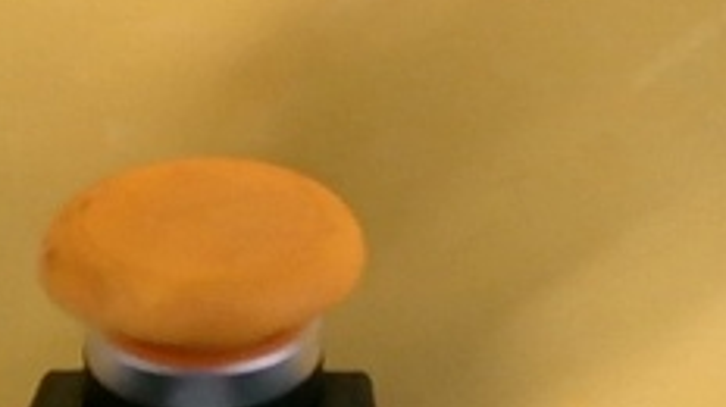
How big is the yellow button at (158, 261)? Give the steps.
Physical size ≈ 3.8 cm
Endpoints: (42, 261), (367, 261)
Apparent size = 367 − 42 = 325 px
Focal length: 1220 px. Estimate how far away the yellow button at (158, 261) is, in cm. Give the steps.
Distance = focal length × physical size / apparent size = 1220 × 3.8 / 325 = 14.3 cm
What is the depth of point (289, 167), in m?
0.182
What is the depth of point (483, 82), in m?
0.181
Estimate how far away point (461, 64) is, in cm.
18.0
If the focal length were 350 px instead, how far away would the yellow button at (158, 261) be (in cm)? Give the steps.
Distance = focal length × physical size / apparent size = 350 × 3.8 / 325 = 4.1 cm
